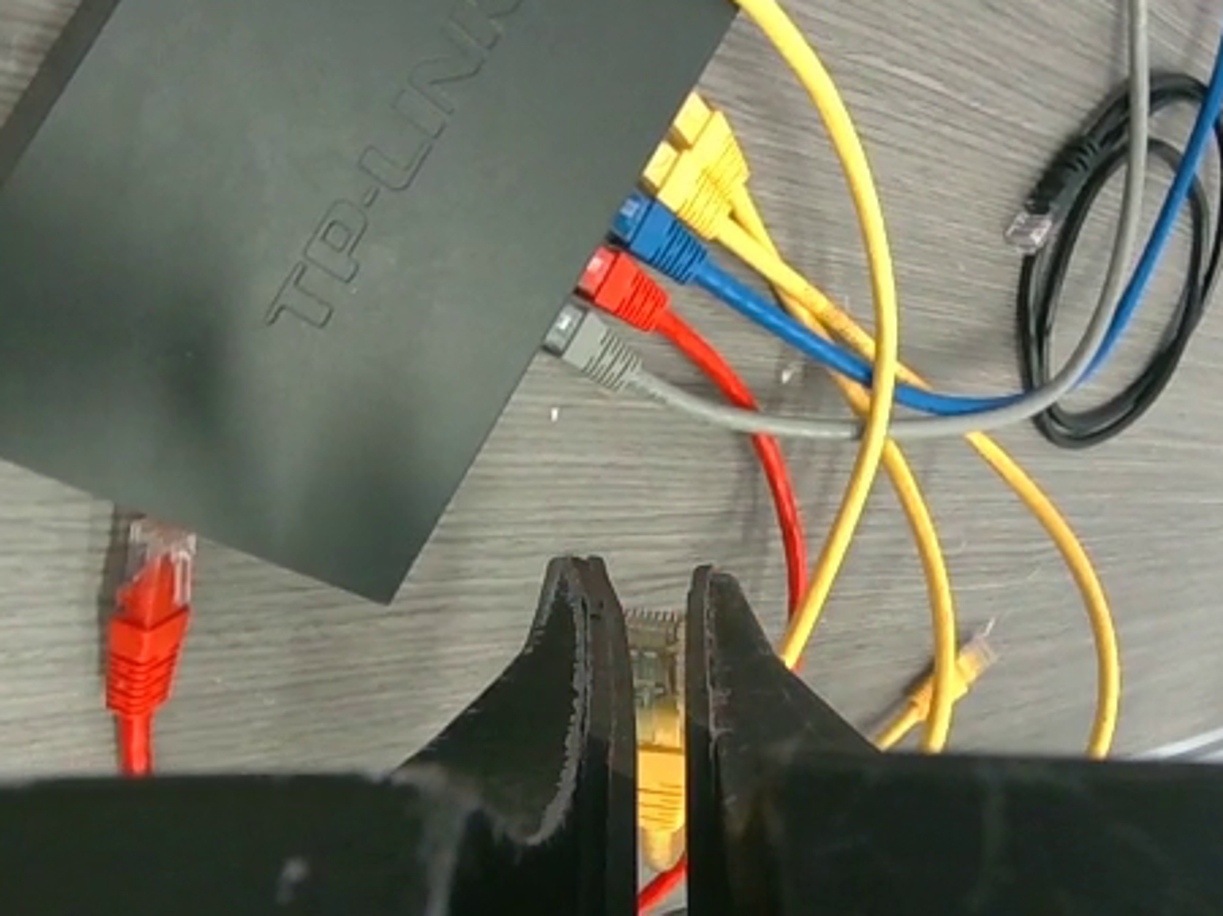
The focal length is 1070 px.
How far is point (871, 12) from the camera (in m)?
0.29
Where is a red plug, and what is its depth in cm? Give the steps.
Pixel: (148, 623)
Edges: (109, 640), (178, 654)
Size in pixels = sqrt((178 - 109)**2 + (654 - 640)**2) = 70 px
Real size ~ 1.3 cm
Distance from the camera = focal length * real size / size in pixels = 1070 * 1.3 / 70 = 19.9 cm
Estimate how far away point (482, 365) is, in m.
0.22
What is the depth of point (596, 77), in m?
0.21
